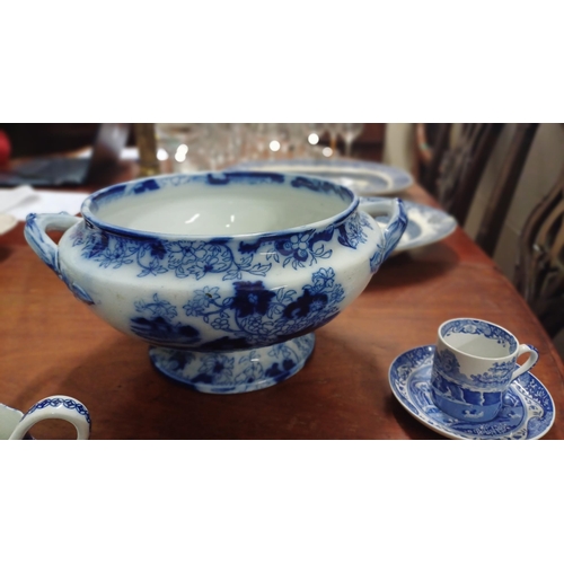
### I'd like to know the distance between the blue and white platter at <343, 173> and the dark wooden chair at <470, 169>. Tell me briefly.
roughly 0.28 m

### Give me the range from the camera to the blue and white platter at <343, 173>. Tell me briefly.
Somewhere near 1.40 m.

### Camera distance of the blue and white jardiniere at <221, 266>? Answer in a sentence.
Its depth is about 0.60 m.

### What's the z-distance of the dark wooden chair at <470, 169> from the camera? Answer in a sentence.
The depth is 1.51 m.

